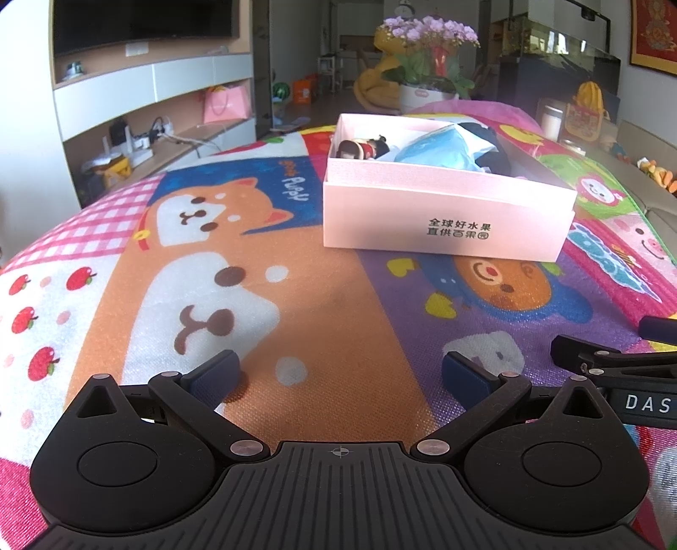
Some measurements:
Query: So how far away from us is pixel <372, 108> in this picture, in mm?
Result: Around 1687 mm
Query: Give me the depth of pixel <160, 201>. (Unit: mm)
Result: Around 292 mm
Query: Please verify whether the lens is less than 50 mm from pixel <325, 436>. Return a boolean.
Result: False
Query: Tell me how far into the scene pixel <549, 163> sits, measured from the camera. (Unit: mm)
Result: Around 452 mm
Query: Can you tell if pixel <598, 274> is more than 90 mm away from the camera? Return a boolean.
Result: True
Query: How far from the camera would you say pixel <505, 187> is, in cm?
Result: Around 18.7 cm
